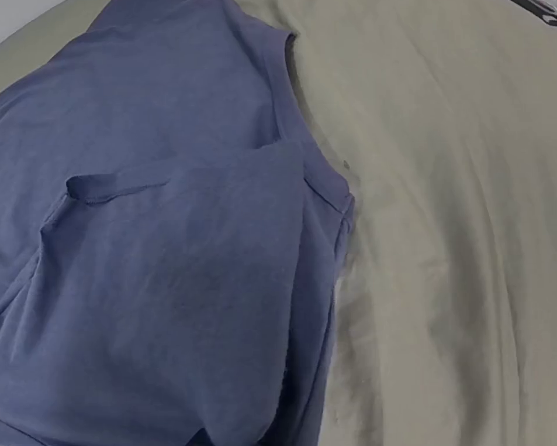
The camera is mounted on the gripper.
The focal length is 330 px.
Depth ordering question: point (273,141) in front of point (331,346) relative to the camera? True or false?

False.

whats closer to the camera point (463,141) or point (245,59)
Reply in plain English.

The nearer one is point (463,141).

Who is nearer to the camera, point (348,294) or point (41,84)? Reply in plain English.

Point (348,294) is nearer the lens.

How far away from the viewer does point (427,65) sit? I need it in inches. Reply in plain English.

9.5 inches.

